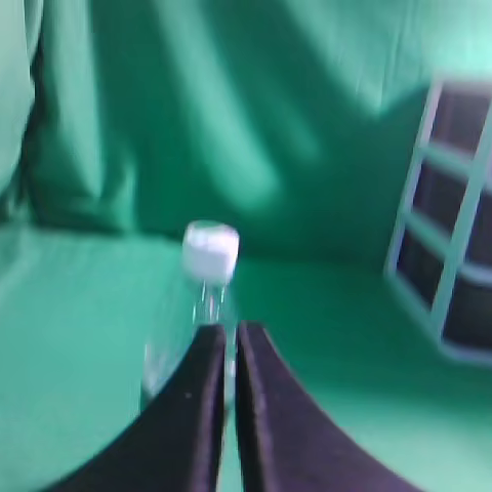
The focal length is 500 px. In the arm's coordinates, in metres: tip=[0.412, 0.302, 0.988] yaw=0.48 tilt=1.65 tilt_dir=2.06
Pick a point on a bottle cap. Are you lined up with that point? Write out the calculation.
Bottle cap: at (209, 241)
Going straight down, the gripper lands: below the picture
Gap right in the picture ≈ -0.008 m
Gap up in the picture ≈ 0.156 m
Picture right, in the arm's axes = (cos(yaw), sin(yaw)) = (cos(0.48), sin(0.48)) = (0.887, 0.462)
Picture up, in the arm's axes = (-sin(yaw), cos(yaw)) = (-0.462, 0.887)
Move = gap right × picture right + gap up × picture up = -0.008 × (0.887, 0.462) + 0.156 × (-0.462, 0.887) = (-0.079, 0.135) m
Target = tip + move = (0.412, 0.302) + (-0.079, 0.135) = (0.333, 0.437) m
Distance to move = √((-0.079)² + 0.135²) = 0.156 m
Lined up (within 0.02 m)? 0.156 ≥ 0.02, so no
